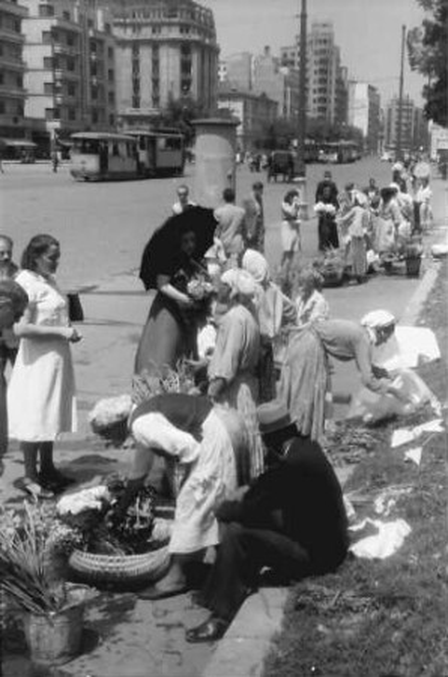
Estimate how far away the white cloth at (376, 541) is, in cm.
495.7
